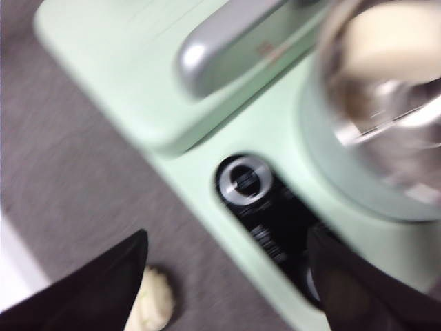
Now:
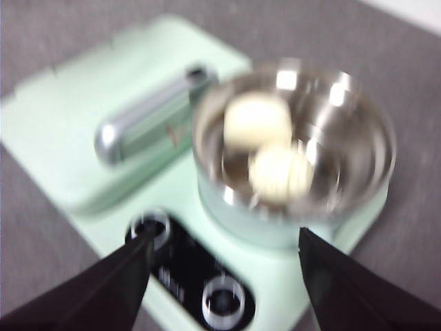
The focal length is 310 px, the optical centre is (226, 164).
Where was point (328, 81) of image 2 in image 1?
out of view
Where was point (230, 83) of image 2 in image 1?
out of view
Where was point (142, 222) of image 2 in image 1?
[236, 170]
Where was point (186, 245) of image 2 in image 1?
[280, 197]
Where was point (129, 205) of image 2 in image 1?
[214, 140]
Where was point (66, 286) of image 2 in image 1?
on the gripper
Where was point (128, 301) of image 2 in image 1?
on the gripper
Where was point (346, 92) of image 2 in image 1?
out of view
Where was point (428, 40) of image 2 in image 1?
out of view
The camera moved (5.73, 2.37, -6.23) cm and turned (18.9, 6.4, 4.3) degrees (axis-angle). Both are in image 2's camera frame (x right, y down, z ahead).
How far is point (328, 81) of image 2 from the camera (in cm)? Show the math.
Match in image 1: out of view, so can't triangulate
Depth by eye ~ 26.8 cm
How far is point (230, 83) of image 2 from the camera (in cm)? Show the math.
Match in image 1: out of view, so can't triangulate
Depth by eye ~ 27.1 cm
